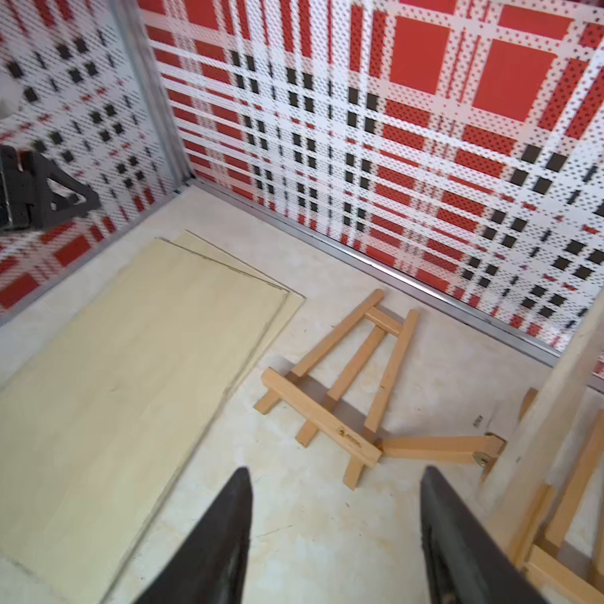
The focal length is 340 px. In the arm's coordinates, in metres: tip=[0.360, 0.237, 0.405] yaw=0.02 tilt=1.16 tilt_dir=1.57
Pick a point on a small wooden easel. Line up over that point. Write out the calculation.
Small wooden easel: at (335, 429)
Going straight down, the gripper lands at: (313, 573)
Gap right in the image ≈ 0.022 m
Gap up in the image ≈ 0.139 m
Image right, in the arm's axes = (cos(yaw), sin(yaw)) = (cos(0.02), sin(0.02)) = (1.000, 0.020)
Image up, in the arm's axes = (-sin(yaw), cos(yaw)) = (-0.020, 1.000)
Move = gap right × image right + gap up × image up = 0.022 × (1.000, 0.020) + 0.139 × (-0.020, 1.000) = (0.019, 0.139) m
Goal = tip + move = (0.360, 0.237) + (0.019, 0.139) = (0.379, 0.376) m
Distance to move = √(0.019² + 0.139²) = 0.140 m
Already lined up (within 0.02 m)? 0.140 ≥ 0.02, so no
